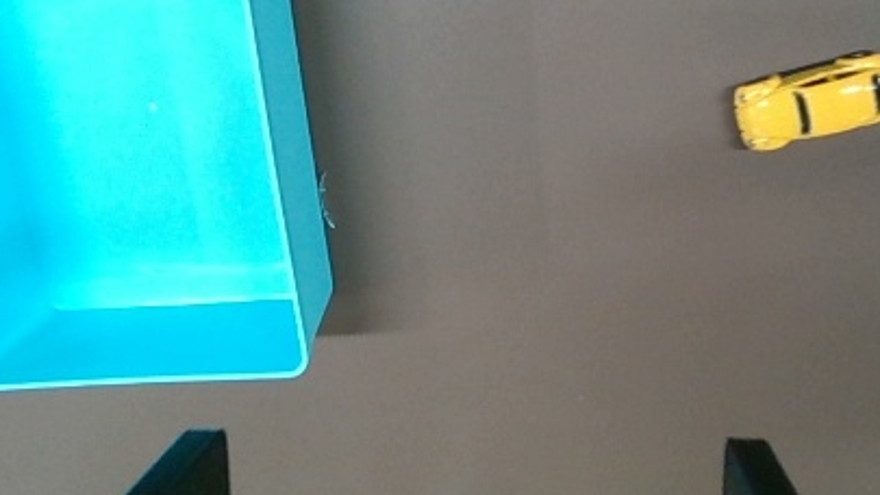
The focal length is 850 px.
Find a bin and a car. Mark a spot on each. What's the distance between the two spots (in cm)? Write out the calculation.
Bin: at (285, 118), depth: about 54.0 cm
Car: at (820, 98), depth: about 54.0 cm
Offset in the image plane: about 34.3 cm
Depth offset = 54.0 - 54.0 = 0.0 cm
Straight-line distance = sqrt(offset in the image plane^2 + depth offset^2) = sqrt(34.3^2 + 0.0^2) = 34.3 cm
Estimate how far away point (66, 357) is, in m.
0.574
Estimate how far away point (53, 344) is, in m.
0.592
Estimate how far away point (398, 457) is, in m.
0.665
